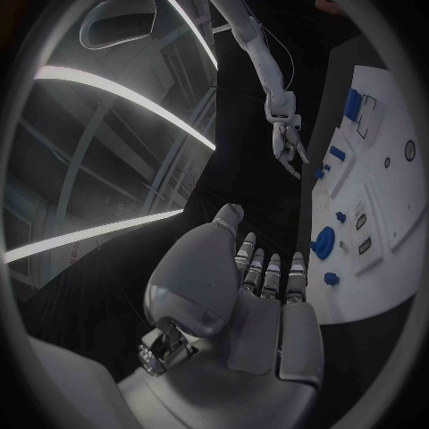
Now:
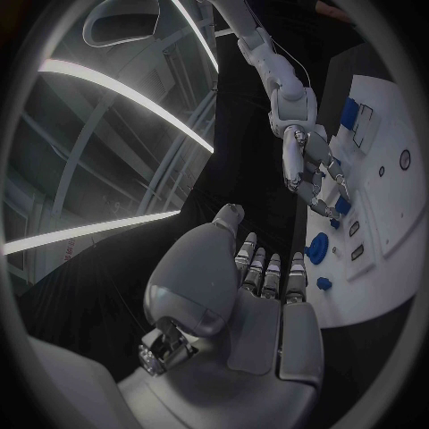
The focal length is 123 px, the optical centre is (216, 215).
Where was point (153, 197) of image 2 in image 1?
[156, 197]
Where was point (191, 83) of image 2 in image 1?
[191, 81]
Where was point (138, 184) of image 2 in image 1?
[140, 185]
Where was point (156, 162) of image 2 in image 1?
[158, 162]
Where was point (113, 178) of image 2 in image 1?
[115, 180]
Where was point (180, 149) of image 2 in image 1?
[182, 148]
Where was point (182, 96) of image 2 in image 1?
[182, 95]
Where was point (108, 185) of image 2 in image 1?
[111, 187]
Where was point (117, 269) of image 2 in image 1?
[122, 270]
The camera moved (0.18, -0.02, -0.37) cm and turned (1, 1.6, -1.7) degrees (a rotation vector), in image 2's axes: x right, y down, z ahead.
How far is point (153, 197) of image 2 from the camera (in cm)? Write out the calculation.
Match in image 1: (156, 197)
Lens distortion: too large to triangulate
Depth: about 222.9 cm
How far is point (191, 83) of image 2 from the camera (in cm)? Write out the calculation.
Match in image 1: (191, 81)
Lens distortion: too large to triangulate
Depth: about 224.7 cm
